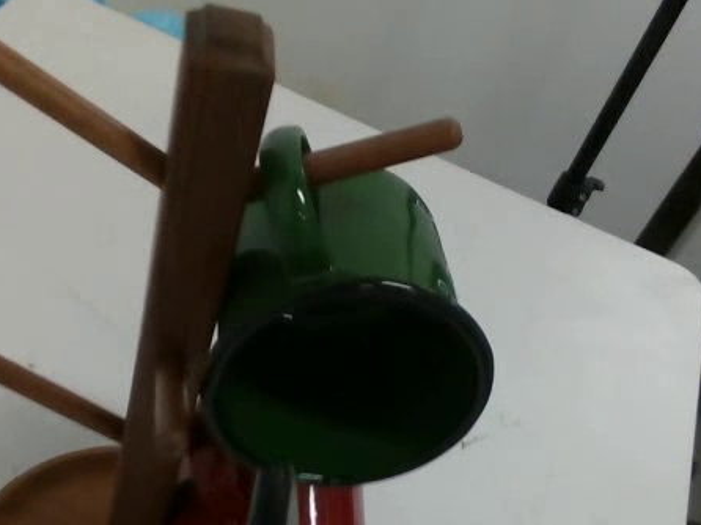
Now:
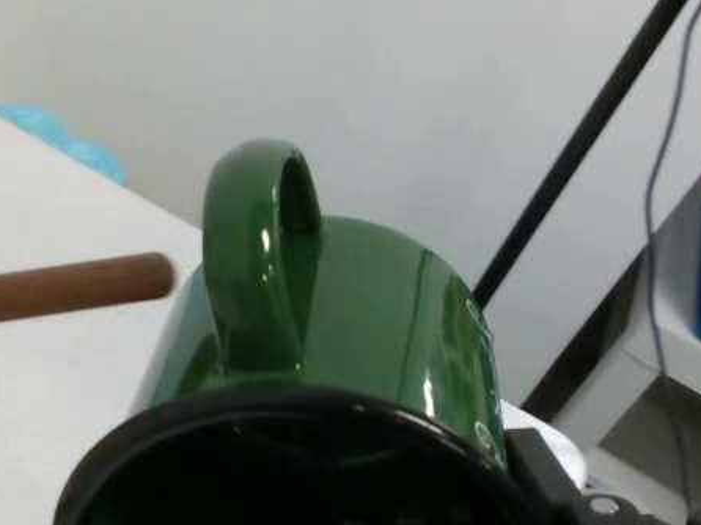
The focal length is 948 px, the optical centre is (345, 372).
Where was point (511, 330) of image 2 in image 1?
[613, 181]
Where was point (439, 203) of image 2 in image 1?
[535, 62]
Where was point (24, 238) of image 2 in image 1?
hidden
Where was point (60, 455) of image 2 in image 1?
hidden
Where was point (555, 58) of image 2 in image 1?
out of view
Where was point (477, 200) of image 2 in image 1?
[573, 54]
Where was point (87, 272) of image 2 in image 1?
[401, 136]
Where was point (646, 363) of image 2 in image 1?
out of view
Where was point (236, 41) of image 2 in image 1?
out of view
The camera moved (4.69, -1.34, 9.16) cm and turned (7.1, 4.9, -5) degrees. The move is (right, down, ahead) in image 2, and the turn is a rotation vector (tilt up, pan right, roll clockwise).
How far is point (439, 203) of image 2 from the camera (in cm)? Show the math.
Match in image 1: (535, 62)
Lens distortion: small
With the camera's turn undone = (535, 62) rotated by (-7.1, -4.9, 5) degrees = (467, 204)
Disparity in x = 467 − 439 = 28 px
Pixels from centre = 467 − 345 = 122 px
Depth = (focal length × move right − pixels from centre × move ahead) / disparity = (948 × 4.69 − 122 × 9.16) / 28 = (4446.12 − 1117.52) / 28 = 3328.6 / 28 = 118.9 cm
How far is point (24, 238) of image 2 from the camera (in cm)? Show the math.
Match in image 1: hidden, so can't triangulate
Depth ≈ 63.0 cm
